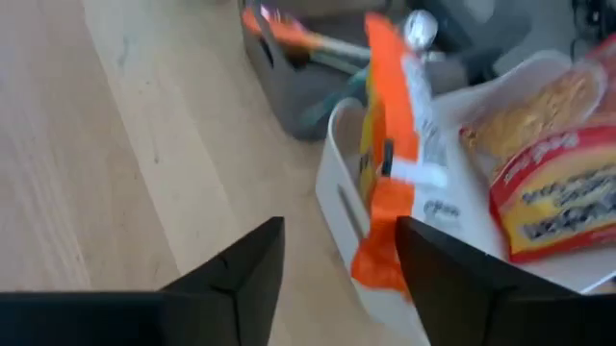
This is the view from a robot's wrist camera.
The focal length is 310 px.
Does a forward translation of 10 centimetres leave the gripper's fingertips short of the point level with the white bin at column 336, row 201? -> No
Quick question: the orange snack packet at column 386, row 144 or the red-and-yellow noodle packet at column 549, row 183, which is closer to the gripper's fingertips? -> The orange snack packet
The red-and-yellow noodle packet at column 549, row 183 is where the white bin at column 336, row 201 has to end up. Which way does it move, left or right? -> Right
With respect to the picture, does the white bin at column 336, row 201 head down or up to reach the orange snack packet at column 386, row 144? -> Up
